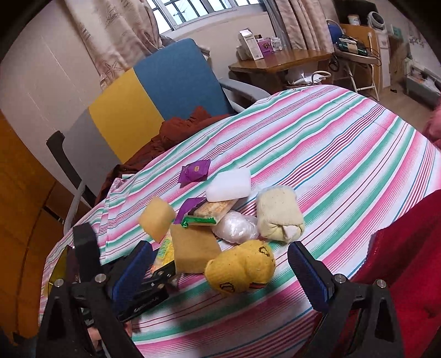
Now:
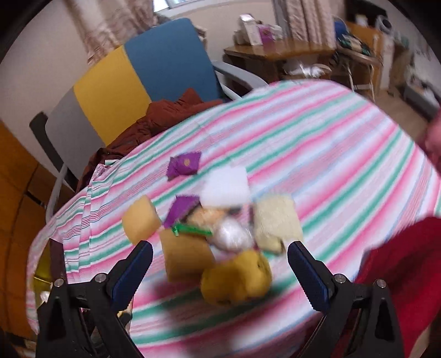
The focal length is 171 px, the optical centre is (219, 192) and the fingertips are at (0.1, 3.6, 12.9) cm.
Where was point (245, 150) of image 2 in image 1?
[250, 154]
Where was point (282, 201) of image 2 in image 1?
[282, 193]
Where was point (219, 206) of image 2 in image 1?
[223, 200]
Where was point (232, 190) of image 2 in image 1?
[235, 186]
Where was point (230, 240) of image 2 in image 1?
[234, 230]
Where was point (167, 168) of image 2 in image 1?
[179, 175]
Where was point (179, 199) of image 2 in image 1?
[189, 200]
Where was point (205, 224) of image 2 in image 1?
[210, 215]
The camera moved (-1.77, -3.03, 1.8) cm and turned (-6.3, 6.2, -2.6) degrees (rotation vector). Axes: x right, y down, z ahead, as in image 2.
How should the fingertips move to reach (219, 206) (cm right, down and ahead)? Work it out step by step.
Match in image 1: (223, 200)
Lens distortion: small
With the camera's turn undone = (223, 200) rotated by (6.3, -6.2, 2.6) degrees = (205, 181)
Shift in y = 181 - 206 = -25 px
Pixels from centre = 181 - 192 = -11 px
Depth = (focal length × move down - pixels from centre × move ahead) / shift = (171 × (-3.03) - (-11) × 1.8) / (-25) = (-518.13 - (-19.8)) / (-25) = -498.33 / (-25) = 19.9 cm
Right of the camera = (x - centre x) × depth / focal length = (219 - 219) × 19.9 / 171 = 0.0 cm
Down from the camera = (y - centre y) × depth / focal length = (206 - 192) × 19.9 / 171 = 1.6 cm
From the fingertips = (right, down, depth) - fingertips = (0.0, 1.6, 19.9) - (0.1, 3.6, 12.9) = (-0.1, -2.0, 7.0) cm
If I closed now, would that point be between the fingertips? no
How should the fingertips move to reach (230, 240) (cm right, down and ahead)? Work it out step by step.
Match in image 1: (234, 230)
Lens distortion: small
With the camera's turn undone = (234, 230) rotated by (6.3, -6.2, 2.6) degrees = (214, 211)
Shift in y = 211 - 240 = -29 px
Pixels from centre = 211 - 192 = 19 px
Depth = (focal length × move down - pixels from centre × move ahead) / shift = (171 × (-3.03) - 19 × 1.8) / (-29) = (-518.13 - 34.2) / (-29) = -552.33 / (-29) = 19.0 cm
Right of the camera ≈ 1.3 cm
Down from the camera ≈ 5.5 cm
From the fingertips = (right, down, depth) - fingertips = (1.3, 5.5, 19.0) - (0.1, 3.6, 12.9) = (1.2, 1.9, 6.1) cm
If I closed now, would that point be between the fingertips? no
